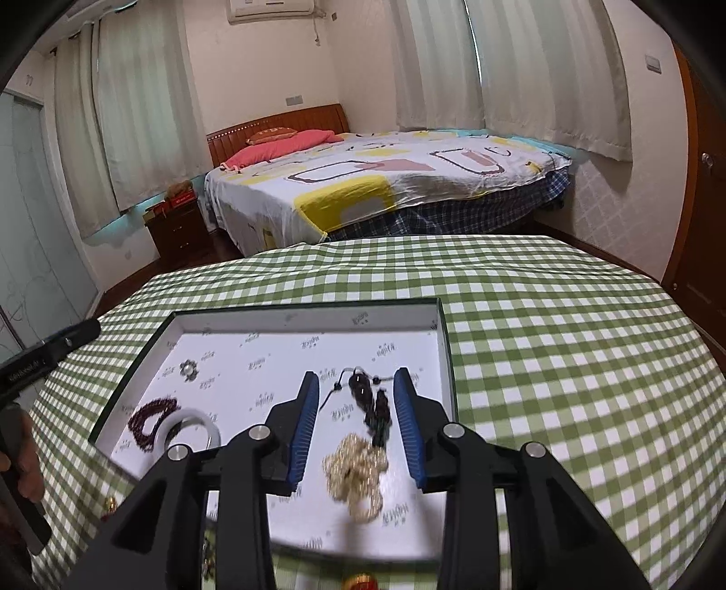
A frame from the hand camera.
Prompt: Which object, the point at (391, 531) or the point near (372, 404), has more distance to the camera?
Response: the point near (372, 404)

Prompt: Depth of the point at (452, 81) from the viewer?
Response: 1189 mm

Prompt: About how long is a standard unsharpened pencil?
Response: About 19 centimetres

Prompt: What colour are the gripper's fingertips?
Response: The gripper's fingertips are blue.

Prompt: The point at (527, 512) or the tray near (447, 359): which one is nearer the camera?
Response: the point at (527, 512)

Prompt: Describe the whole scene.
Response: A gripper reaches over a shallow, white-lined box holding several small items, including a beaded bracelet and a pale ring-shaped piece. The box sits on a checked cloth in a bedroom. Behind it are a bed with patterned bedding, a small bedside cabinet and curtained windows.

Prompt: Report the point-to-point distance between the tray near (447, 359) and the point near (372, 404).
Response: 65 mm

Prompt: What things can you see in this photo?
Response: There is a shallow box with jewellery-like items in it, a checked cloth, a bed, a bedside cabinet, curtains, part of an air conditioner and a gripper.

